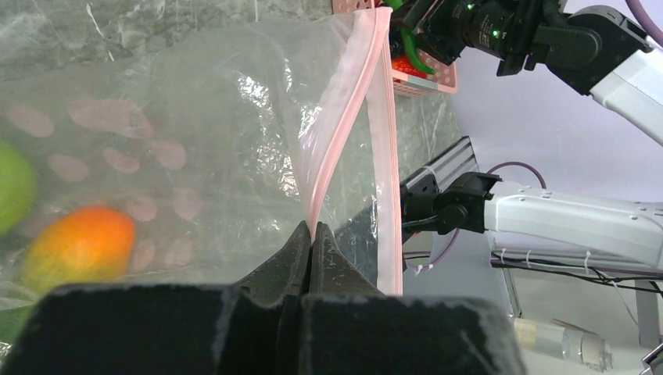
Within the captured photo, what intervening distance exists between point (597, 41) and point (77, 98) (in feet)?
1.536

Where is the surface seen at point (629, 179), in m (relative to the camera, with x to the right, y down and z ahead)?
(0.528, -0.018, 0.588)

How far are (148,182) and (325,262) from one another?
1.004ft

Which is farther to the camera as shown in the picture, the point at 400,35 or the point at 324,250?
the point at 400,35

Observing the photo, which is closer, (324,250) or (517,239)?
(324,250)

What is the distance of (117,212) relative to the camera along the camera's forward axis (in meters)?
0.312

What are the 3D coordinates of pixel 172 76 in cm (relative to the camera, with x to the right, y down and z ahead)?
(-17.4, -12.5, 36.8)

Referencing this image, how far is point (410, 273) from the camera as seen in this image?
578mm

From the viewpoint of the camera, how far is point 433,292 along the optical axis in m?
0.624

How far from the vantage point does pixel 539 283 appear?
2.791 feet

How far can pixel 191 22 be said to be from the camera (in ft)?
1.174

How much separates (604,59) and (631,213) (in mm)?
177

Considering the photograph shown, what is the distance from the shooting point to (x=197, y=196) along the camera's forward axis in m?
0.371

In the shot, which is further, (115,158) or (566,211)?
(566,211)

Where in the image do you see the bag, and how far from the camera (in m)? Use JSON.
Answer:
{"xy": [195, 117], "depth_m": 0.381}

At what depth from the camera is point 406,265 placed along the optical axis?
1.860 ft

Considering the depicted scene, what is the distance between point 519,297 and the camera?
897 millimetres

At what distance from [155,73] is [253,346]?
38.3 centimetres
